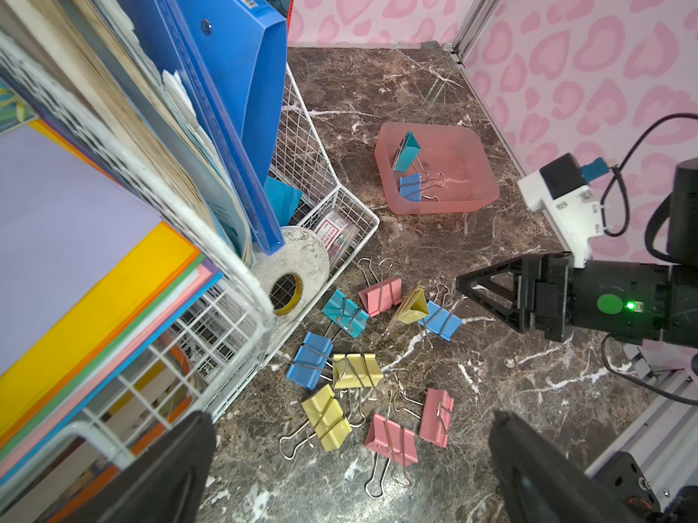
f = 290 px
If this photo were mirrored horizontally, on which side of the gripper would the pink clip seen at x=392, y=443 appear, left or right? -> left
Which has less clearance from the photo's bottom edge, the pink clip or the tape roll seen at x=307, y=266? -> the pink clip
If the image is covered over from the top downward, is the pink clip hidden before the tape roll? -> no
